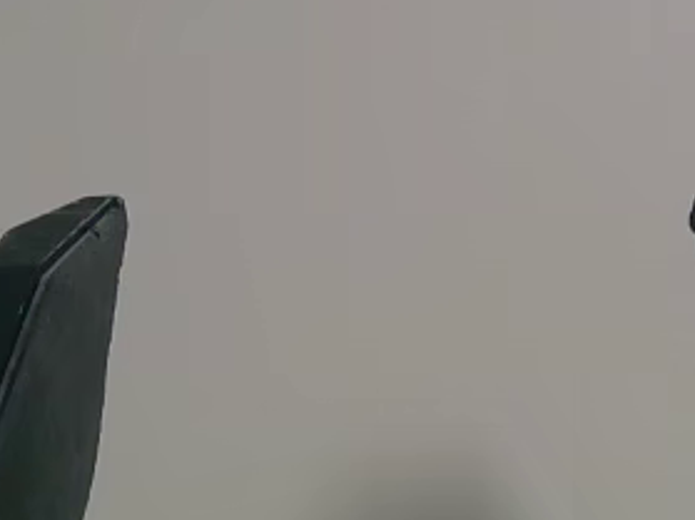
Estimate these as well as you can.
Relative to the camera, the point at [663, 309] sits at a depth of 196 mm.
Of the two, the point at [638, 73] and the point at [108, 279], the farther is the point at [638, 73].
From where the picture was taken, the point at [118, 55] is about 288 mm away.
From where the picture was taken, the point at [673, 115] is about 247 mm away.
